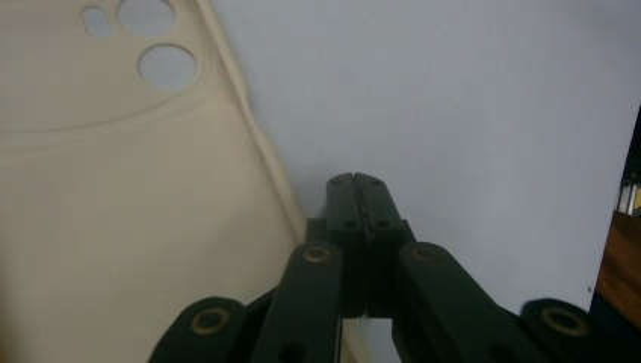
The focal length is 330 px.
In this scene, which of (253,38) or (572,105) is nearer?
(253,38)

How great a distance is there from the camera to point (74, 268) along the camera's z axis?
77 millimetres

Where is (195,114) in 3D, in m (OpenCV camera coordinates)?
(-0.036, -0.019, 0.094)

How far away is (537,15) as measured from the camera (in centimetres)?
19.2

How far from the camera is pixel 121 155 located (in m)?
0.086

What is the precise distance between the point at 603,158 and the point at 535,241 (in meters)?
0.081

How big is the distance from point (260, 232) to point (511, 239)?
5.11 inches

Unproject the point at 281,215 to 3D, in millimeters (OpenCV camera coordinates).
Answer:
(-11, 10, 97)

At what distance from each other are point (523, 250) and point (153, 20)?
0.190 metres

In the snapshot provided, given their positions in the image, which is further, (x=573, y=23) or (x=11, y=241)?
(x=573, y=23)

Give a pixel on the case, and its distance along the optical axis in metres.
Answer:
(114, 197), 0.083 metres

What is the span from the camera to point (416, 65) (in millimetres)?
157

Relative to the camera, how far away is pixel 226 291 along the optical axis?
0.291 feet

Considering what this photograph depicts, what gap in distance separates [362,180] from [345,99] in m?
0.060

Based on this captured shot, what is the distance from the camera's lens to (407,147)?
149 millimetres

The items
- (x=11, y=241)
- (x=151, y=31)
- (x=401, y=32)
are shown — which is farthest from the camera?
(x=401, y=32)

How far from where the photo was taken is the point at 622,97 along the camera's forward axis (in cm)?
21.2

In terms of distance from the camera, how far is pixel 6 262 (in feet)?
0.242
